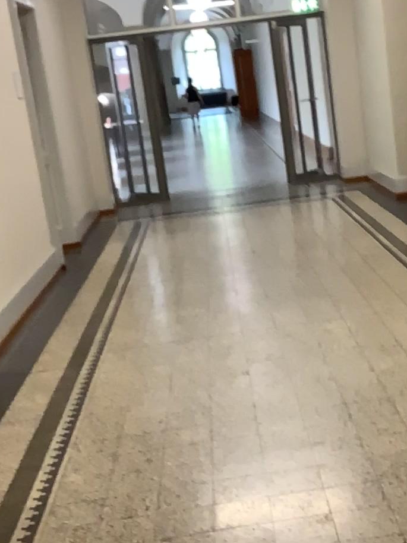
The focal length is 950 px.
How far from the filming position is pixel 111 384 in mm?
4889

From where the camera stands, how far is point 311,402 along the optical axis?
423cm

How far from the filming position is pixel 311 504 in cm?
328

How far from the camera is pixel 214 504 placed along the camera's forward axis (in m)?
3.39

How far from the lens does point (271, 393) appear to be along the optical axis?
441 cm

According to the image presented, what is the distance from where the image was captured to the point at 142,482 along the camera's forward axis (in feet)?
12.0
